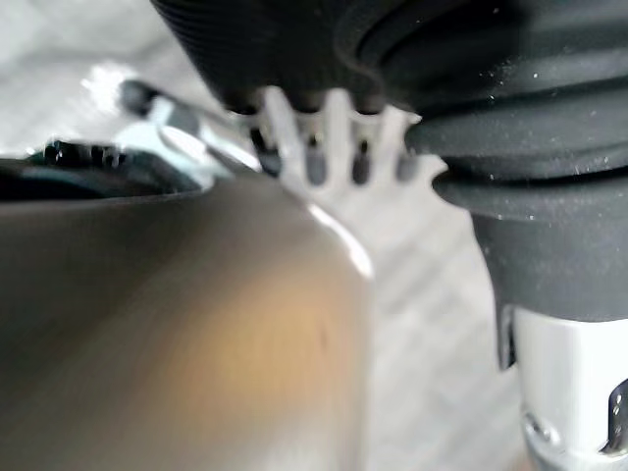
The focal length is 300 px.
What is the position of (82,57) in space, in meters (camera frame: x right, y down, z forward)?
(-0.393, -0.307, 0.479)

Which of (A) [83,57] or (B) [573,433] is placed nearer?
(B) [573,433]

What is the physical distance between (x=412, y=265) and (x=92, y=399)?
0.606m

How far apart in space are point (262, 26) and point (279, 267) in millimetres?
68

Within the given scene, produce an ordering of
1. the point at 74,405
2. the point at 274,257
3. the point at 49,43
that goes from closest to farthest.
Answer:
the point at 74,405 → the point at 274,257 → the point at 49,43

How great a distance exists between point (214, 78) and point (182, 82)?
51.3cm

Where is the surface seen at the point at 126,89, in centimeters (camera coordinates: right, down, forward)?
(-32.9, -26.0, 49.4)

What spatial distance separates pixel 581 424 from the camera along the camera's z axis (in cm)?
8.8

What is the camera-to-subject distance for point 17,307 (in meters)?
0.060

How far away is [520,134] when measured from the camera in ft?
0.176

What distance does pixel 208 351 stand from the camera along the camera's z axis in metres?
0.069

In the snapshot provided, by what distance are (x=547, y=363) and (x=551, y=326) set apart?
0.043 feet

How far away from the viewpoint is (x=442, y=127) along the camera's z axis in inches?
2.40

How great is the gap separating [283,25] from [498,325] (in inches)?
3.78

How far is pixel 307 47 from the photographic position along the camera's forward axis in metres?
0.065

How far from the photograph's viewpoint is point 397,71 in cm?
6.1

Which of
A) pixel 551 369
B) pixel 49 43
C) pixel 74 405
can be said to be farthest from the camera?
pixel 49 43

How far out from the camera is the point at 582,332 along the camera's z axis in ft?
0.203

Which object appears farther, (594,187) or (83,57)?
(83,57)

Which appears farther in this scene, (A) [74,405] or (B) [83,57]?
(B) [83,57]

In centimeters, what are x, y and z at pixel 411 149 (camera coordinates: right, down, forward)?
(2.3, -2.4, 7.5)

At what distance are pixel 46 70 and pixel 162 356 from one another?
661 mm

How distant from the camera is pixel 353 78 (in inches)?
3.35
